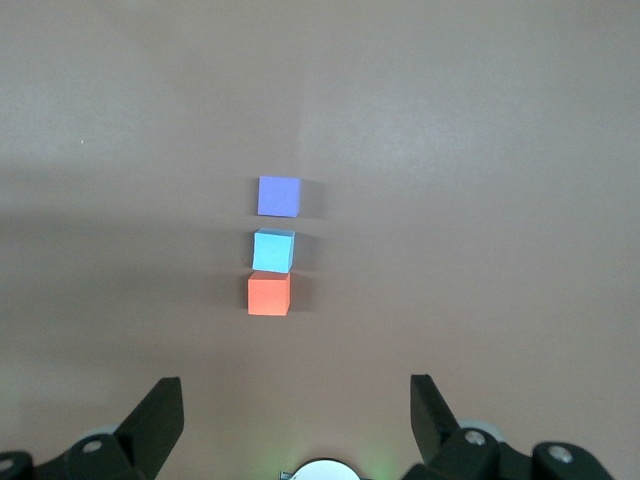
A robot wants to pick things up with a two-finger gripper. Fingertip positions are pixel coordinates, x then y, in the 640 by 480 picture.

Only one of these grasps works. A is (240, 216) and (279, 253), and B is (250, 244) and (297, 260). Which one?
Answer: B

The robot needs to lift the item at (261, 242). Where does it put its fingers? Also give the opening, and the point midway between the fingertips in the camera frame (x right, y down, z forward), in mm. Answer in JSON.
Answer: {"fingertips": [[252, 247], [298, 252]], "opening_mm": 78, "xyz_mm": [-80, 14, 653]}

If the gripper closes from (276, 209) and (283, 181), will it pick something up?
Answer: No

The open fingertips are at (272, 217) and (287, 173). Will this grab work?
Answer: Yes

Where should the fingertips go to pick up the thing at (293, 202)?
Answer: [[256, 194], [306, 196]]

